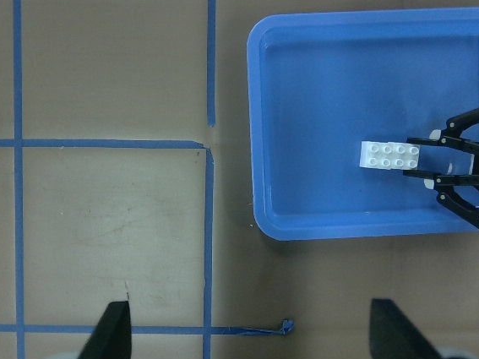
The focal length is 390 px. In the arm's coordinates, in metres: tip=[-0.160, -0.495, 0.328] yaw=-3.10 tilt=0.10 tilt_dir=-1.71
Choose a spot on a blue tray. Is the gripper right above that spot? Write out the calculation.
Blue tray: at (254, 127)
Where the gripper would land: (229, 206)
Offset right in the picture ~ 0.031 m
Offset up in the picture ~ 0.096 m
Picture right, in the arm's axes = (cos(yaw), sin(yaw)) = (cos(-3.10), sin(-3.10)) = (-0.999, -0.042)
Picture up, in the arm's axes = (-sin(yaw), cos(yaw)) = (0.042, -0.999)
Move = offset right * picture right + offset up * picture up = 0.031 * (-0.999, -0.042) + 0.096 * (0.042, -0.999) = (-0.027, -0.097) m
Goal = tip + move = (-0.160, -0.495) + (-0.027, -0.097) = (-0.187, -0.592) m
Length of the move = sqrt((-0.027)**2 + (-0.097)**2) = 0.101 m
Lined up (within 0.02 m)? 0.101 >= 0.02, so no
